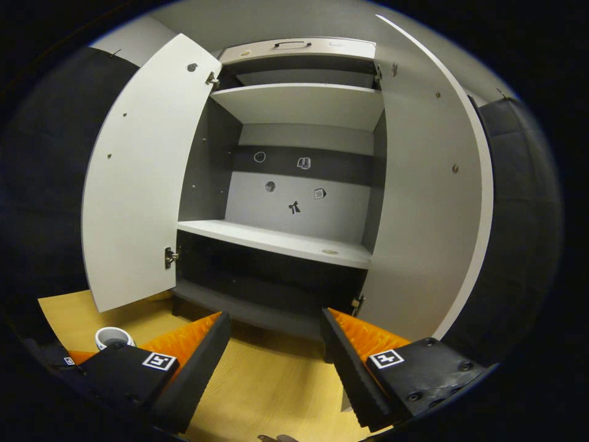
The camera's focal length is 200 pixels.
Taking depth into account, the point at x=121, y=227 and the point at x=403, y=172 are 21 in apart.
Out of the point at x=403, y=172 and the point at x=319, y=202, closest to the camera is the point at x=403, y=172.
Comparing the point at x=284, y=318 with the point at x=200, y=266, the object at greater depth is the point at x=200, y=266.
The distance between the camera and the point at x=271, y=221 comes out to 25 in.
distance from the point at x=319, y=202 to the point at x=284, y=318 is roughly 16 in
The distance between the lens and the point at x=367, y=168 is 23 in.
distance from the point at x=200, y=266 to the point at x=367, y=168 is roughly 26 in
